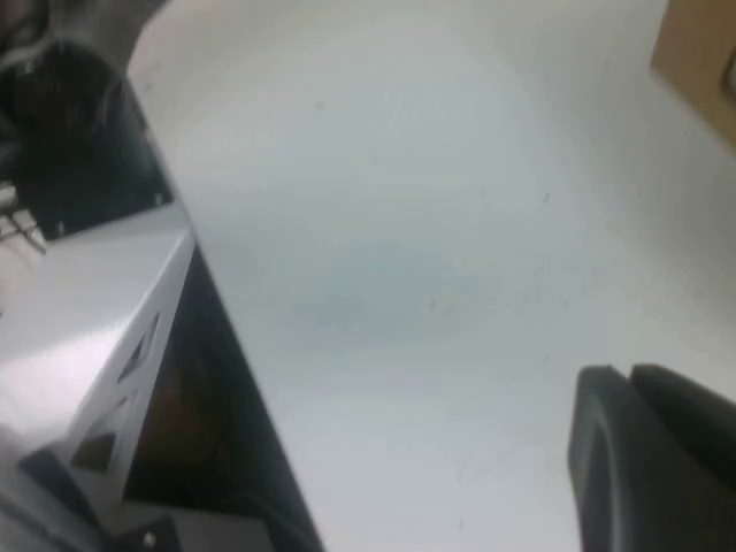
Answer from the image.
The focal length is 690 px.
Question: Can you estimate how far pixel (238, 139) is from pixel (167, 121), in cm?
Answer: 6.7 cm.

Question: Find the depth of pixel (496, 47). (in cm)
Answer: 62.2 cm.

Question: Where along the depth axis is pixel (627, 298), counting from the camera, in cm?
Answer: 46.7 cm.

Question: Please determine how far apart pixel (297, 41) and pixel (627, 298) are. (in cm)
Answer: 37.2 cm.

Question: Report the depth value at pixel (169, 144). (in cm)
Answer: 57.2 cm.

